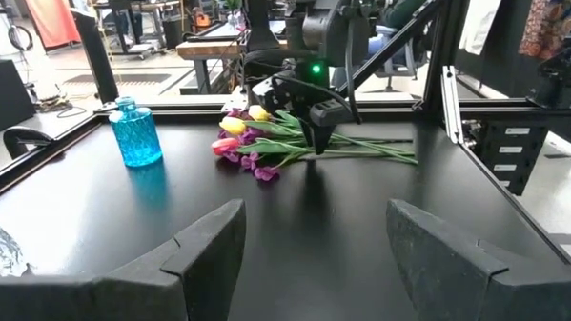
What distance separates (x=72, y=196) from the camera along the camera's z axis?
17.89 inches

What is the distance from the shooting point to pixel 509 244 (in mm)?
336

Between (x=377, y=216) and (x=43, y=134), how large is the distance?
1.947ft

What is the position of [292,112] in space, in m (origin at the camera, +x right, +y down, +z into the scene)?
(0.010, -0.072, 0.466)

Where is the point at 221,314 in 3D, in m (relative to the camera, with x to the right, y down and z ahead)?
(-0.017, 0.040, 0.080)

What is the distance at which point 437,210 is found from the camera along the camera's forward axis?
389mm

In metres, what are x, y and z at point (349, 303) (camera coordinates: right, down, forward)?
(0.059, 0.133, 0.284)

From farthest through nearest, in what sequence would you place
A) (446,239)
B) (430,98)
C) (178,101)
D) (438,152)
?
(178,101) > (430,98) > (438,152) > (446,239)

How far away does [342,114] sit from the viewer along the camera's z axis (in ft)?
1.294

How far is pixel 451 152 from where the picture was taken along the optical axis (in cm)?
51.6

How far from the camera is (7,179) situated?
50.2cm

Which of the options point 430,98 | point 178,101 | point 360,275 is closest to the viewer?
point 360,275

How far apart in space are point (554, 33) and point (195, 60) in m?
2.875

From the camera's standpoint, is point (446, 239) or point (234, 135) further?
point (234, 135)

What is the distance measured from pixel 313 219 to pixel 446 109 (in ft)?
1.220

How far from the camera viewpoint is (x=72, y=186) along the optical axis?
1.576ft

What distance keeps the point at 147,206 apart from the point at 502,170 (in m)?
0.710

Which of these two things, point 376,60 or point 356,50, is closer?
point 356,50

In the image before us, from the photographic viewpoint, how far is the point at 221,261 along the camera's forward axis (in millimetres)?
78

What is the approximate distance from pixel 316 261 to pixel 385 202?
139 millimetres

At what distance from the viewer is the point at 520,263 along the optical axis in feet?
0.204

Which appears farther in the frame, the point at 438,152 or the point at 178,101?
the point at 178,101

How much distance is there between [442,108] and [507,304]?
63.6cm
